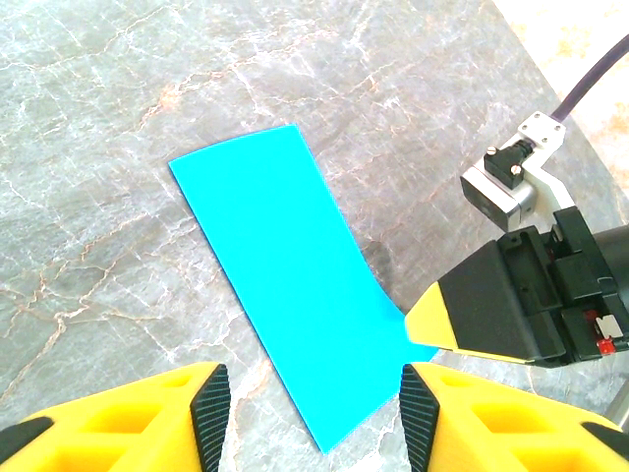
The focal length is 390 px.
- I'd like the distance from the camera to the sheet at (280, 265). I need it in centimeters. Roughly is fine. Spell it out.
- Twenty-four centimetres
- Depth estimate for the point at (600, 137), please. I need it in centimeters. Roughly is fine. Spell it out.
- Fifty-nine centimetres
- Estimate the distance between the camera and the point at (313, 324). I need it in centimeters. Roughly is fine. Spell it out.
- Twenty-four centimetres
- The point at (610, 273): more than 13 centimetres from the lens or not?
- Yes
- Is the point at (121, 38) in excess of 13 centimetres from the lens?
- Yes
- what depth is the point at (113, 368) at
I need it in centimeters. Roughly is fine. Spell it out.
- Eighteen centimetres
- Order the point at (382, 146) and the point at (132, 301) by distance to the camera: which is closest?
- The point at (132, 301)
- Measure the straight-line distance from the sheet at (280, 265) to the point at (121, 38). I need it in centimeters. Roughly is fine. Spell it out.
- Nineteen centimetres
